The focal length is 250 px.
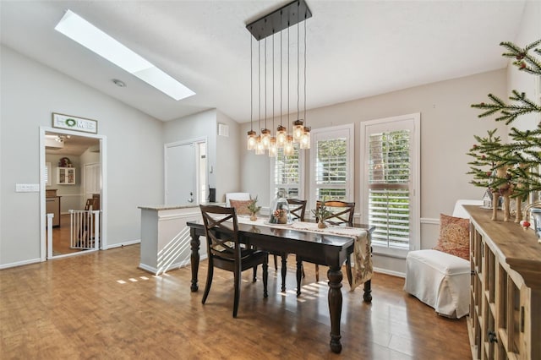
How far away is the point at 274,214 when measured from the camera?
2.73 metres

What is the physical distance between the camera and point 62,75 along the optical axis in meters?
4.28

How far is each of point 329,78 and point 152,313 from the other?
3436 millimetres

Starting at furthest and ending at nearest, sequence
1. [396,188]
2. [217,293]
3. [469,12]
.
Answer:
1. [396,188]
2. [217,293]
3. [469,12]

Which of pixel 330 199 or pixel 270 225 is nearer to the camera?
pixel 270 225

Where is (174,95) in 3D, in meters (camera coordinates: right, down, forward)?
(-1.74, -1.54, 4.46)

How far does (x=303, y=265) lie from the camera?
151 inches

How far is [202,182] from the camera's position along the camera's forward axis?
504 cm

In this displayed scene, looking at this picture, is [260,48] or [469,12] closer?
[469,12]

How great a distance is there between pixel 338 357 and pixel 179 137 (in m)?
4.82

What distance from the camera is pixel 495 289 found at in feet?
3.58

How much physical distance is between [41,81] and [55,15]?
162 centimetres

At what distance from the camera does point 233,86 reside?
12.6 ft

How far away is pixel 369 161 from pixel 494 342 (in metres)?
2.66

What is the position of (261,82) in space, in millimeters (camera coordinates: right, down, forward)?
(-132, -1450, 3656)

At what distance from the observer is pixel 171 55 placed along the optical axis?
3.27 metres

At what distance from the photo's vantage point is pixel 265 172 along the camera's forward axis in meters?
4.71

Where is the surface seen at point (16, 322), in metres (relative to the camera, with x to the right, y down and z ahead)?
(-2.29, 1.29, 2.22)

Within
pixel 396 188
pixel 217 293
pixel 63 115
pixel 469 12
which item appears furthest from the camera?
pixel 63 115

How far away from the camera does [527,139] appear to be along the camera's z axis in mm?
827

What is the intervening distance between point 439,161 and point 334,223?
1.58 meters

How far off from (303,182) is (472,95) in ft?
8.16

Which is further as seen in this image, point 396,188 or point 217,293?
point 396,188
